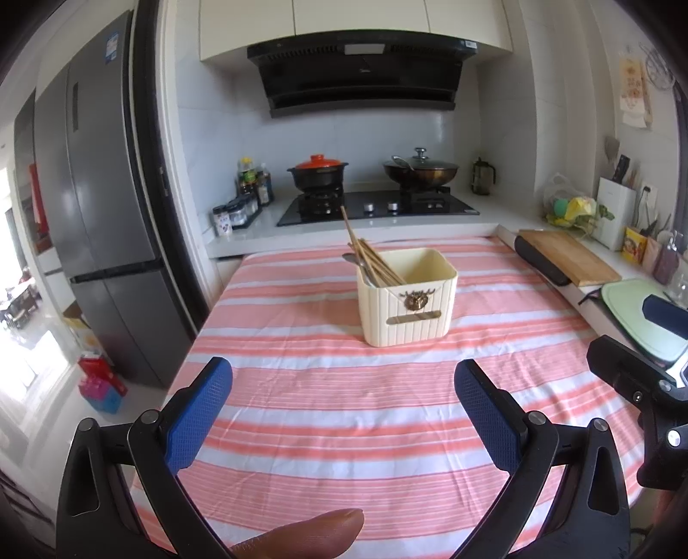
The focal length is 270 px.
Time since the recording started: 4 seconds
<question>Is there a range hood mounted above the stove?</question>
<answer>Yes, there is.</answer>
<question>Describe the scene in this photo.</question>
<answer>This is a kitchen with a table covered by a pink and white cloth, and a cream container holding wooden utensils stands on it. Behind the table, two pans sit on a black stove below a dark hood, with bottles and cutting boards on the counters. A tall grey fridge is on the left, and black gripper jaws with blue pads reach in from the bottom.</answer>
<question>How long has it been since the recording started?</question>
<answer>4 seconds</answer>
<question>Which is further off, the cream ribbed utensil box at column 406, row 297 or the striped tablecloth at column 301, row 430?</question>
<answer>The cream ribbed utensil box.</answer>
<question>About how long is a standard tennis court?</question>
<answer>A standard tennis court is about 23.8 metres (78 feet) long.</answer>
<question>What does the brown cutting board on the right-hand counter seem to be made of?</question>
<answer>Wood</answer>
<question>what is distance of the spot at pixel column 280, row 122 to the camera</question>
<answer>112.2 centimetres.</answer>
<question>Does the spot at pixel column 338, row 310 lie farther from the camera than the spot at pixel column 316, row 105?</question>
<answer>No.</answer>
